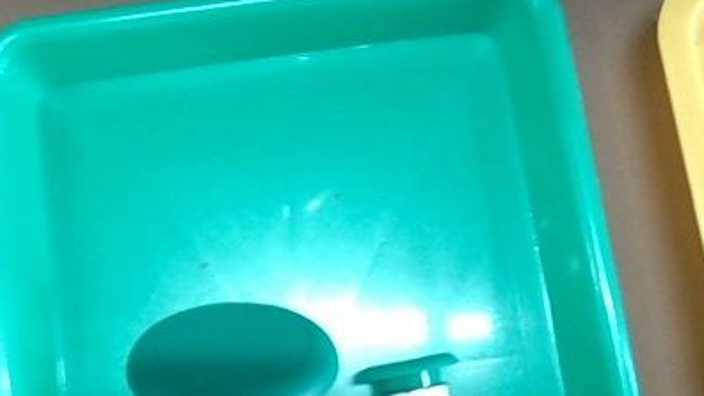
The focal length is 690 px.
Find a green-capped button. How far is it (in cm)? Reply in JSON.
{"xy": [230, 370], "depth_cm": 12.3}
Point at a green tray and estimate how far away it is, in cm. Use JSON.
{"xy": [356, 153], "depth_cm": 30.5}
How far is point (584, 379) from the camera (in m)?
0.283
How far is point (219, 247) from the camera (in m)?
0.299
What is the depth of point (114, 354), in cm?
29.2
